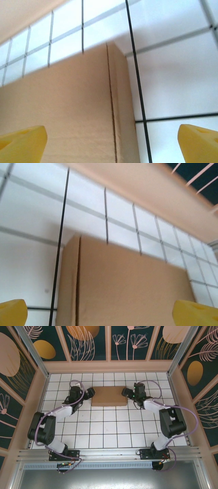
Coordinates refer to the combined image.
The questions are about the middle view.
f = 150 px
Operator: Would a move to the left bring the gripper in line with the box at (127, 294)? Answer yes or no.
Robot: No
